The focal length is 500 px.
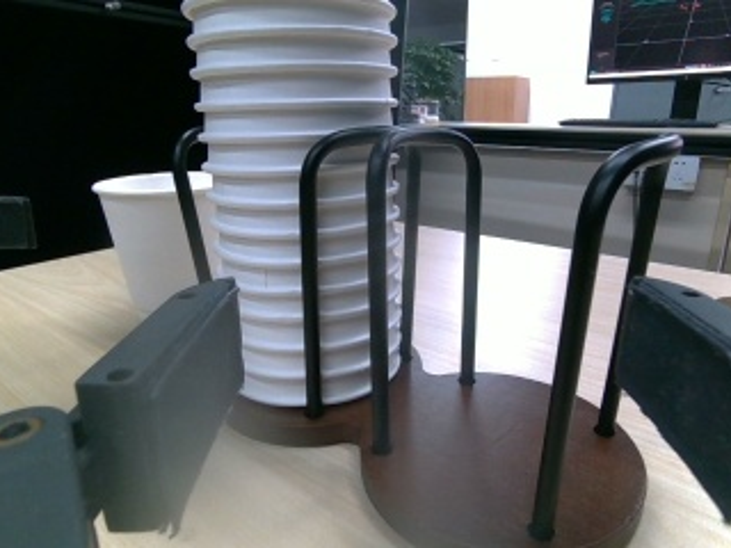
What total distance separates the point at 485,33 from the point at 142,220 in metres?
5.182

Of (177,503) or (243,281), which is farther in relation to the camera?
(243,281)

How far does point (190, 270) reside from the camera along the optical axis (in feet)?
1.015

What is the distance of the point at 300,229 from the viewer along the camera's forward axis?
7.36 inches

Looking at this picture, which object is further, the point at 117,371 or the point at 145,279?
the point at 145,279

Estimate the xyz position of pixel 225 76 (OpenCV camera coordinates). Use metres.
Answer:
(-0.052, -0.073, 0.185)

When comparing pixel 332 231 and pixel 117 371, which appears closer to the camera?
pixel 117 371

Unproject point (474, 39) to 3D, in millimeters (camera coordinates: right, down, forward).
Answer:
(1073, -2309, 4827)

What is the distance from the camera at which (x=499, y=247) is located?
0.518m

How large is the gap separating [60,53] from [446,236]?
38.83 inches

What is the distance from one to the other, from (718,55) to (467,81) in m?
3.400

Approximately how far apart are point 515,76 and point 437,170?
313.0 centimetres

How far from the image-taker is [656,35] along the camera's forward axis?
1506 millimetres

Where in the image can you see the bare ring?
[499, 457]

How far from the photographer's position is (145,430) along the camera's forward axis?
0.068 meters

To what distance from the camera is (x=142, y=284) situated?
1.038 ft

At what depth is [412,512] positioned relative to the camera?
16.2 centimetres

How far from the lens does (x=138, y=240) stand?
0.993 ft
